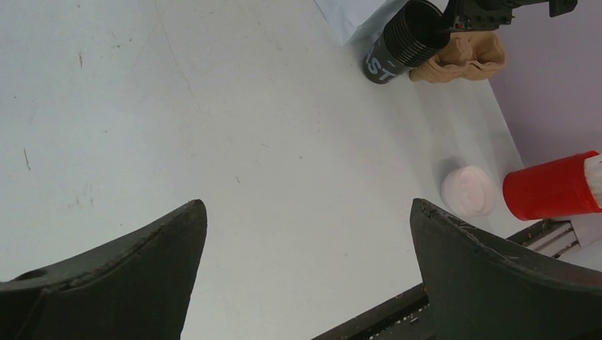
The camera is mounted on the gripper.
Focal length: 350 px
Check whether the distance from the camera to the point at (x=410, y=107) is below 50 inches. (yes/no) yes
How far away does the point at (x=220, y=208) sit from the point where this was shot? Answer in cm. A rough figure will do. 47 centimeters
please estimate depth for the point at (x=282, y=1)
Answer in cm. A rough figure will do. 60 centimeters
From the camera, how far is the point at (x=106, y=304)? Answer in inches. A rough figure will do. 3 inches
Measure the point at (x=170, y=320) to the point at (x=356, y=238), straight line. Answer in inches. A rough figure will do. 18 inches
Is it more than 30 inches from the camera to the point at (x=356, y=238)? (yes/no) no
